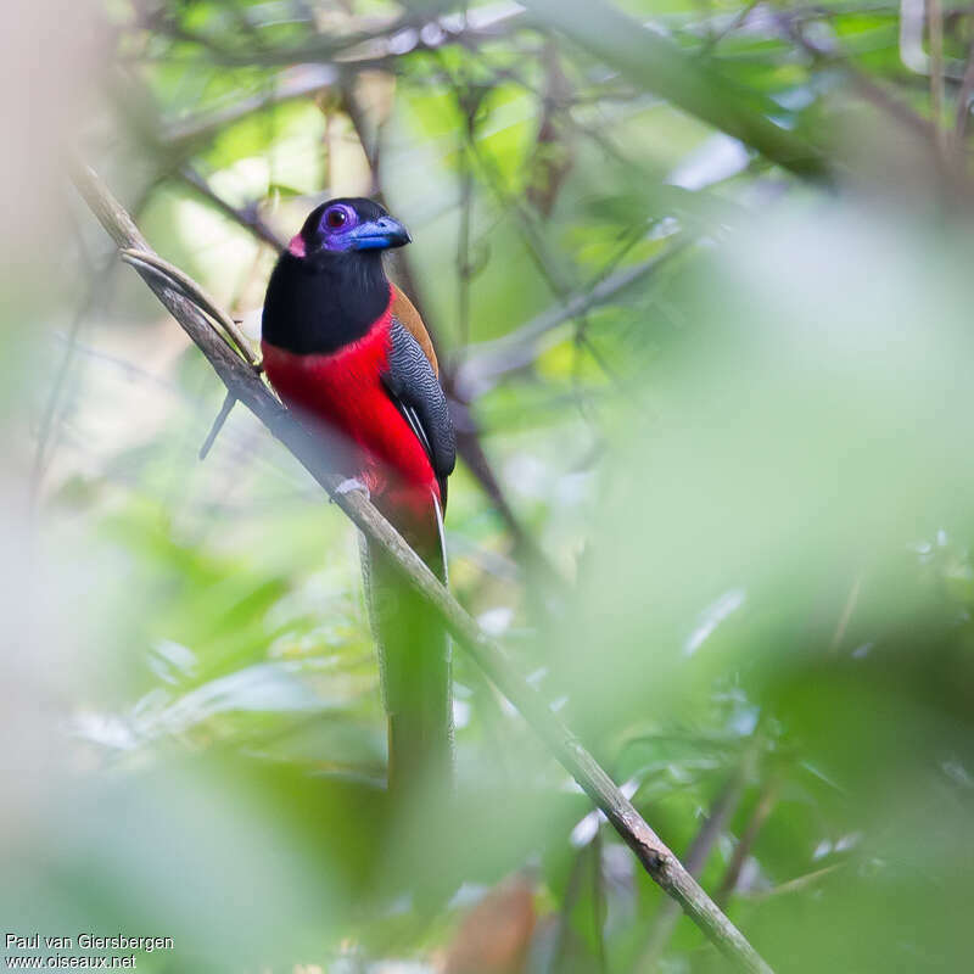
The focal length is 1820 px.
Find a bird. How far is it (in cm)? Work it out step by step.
Position in the image: (378, 446)
Edge pixels: (329, 202), (441, 782)
Size in the image = √((441 − 329)² + (782 − 202)²) = 591 px
Actual size ≈ 30.0 cm
Distance from the camera = focal length × actual size ÷ size in the image = 1820 × 30.0 ÷ 591 = 92.4 cm
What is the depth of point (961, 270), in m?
0.469
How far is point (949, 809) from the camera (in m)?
0.544
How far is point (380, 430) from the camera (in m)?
0.958
